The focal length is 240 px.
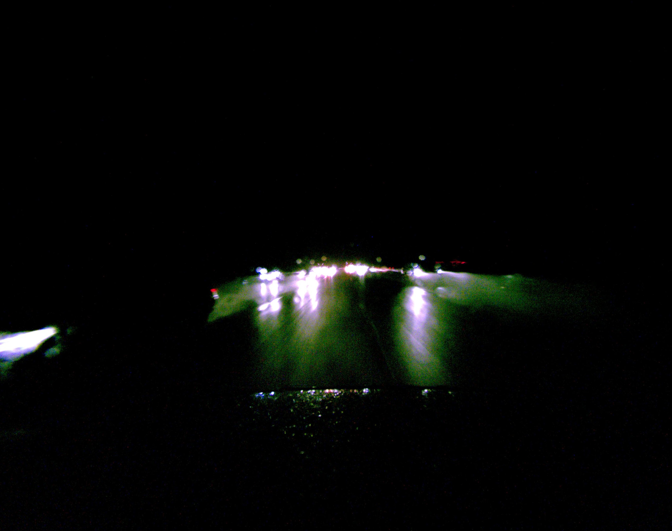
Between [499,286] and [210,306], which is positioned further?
[499,286]

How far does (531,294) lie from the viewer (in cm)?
1133

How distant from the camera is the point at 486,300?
33.0 ft

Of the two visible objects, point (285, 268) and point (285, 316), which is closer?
point (285, 316)

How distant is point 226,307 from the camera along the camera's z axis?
34.7 ft

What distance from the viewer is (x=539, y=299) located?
33.0 feet

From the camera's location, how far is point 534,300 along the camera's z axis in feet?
31.4

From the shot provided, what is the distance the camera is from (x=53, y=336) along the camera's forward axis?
3399mm

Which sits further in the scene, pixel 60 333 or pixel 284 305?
pixel 284 305

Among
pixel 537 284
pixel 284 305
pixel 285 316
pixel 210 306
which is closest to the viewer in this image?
pixel 210 306

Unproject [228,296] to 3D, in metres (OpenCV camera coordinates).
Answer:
(-6.81, 1.75, 14.78)

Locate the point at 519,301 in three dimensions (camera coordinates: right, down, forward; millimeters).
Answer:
(7282, 1334, 9449)

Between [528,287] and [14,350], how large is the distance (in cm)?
1673

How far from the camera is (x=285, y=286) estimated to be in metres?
20.4

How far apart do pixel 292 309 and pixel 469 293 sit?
30.5 ft

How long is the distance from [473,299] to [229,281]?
96.5 feet

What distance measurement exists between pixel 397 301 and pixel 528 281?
754 centimetres

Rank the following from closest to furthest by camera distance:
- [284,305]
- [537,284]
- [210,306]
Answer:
[210,306]
[284,305]
[537,284]

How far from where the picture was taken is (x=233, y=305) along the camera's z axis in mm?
10947

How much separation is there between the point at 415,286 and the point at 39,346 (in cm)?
1694

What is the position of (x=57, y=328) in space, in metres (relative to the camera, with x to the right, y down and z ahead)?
(-4.16, 0.89, 3.51)

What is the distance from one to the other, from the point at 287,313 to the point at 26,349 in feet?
19.7

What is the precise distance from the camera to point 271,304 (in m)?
11.0
